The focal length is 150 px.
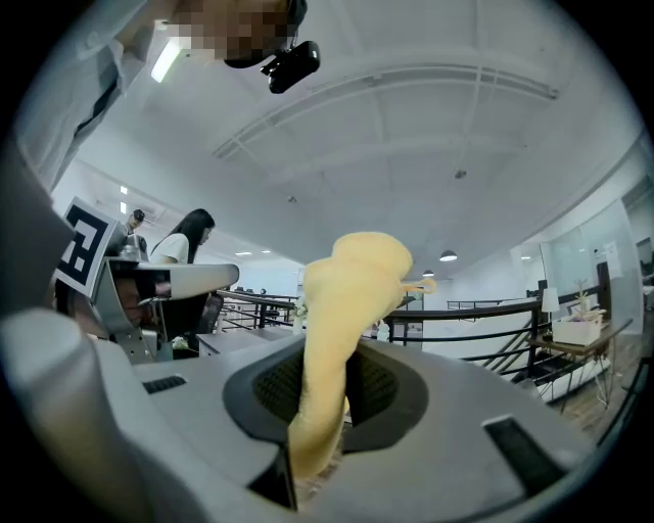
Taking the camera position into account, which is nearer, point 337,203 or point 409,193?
point 409,193

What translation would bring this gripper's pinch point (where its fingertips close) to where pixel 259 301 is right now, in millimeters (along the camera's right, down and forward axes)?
(-808, 435, 1557)

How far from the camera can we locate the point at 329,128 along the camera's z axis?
1.877m

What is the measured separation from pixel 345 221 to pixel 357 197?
1.041 m

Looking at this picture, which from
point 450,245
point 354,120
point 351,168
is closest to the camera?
point 354,120

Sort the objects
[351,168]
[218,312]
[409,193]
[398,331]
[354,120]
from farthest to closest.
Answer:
[398,331], [409,193], [351,168], [354,120], [218,312]

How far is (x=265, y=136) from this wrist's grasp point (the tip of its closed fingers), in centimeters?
289.7

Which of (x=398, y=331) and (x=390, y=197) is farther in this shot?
(x=398, y=331)

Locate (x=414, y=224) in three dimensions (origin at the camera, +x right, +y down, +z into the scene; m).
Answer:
(2.400, -1.006, 4.044)

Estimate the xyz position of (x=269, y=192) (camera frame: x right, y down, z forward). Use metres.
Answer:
(-1.384, -1.532, 3.253)

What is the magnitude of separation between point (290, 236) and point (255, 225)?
3.436 feet

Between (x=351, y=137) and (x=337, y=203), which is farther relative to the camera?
(x=337, y=203)

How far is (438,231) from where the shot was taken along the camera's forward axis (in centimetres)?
412.1

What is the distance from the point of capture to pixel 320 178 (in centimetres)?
293.0

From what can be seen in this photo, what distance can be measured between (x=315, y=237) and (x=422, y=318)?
13.671ft

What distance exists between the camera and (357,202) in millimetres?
3604

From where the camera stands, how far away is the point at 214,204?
94.54 inches

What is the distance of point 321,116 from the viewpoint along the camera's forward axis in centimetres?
169.6

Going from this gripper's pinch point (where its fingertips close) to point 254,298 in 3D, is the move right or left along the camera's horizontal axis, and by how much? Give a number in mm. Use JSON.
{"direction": "left", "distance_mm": 881}

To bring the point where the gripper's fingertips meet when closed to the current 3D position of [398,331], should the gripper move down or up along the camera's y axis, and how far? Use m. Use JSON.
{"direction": "down", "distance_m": 3.527}

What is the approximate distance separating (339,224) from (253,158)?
2.892 meters

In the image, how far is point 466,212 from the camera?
3.124m

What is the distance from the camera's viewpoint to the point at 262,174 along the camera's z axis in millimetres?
2780

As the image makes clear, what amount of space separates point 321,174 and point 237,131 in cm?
166.4

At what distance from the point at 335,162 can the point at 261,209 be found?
74.05 inches

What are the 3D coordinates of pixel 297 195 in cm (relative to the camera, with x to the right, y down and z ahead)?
(-75.8, -151.6, 348.2)

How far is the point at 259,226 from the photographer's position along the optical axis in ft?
10.709
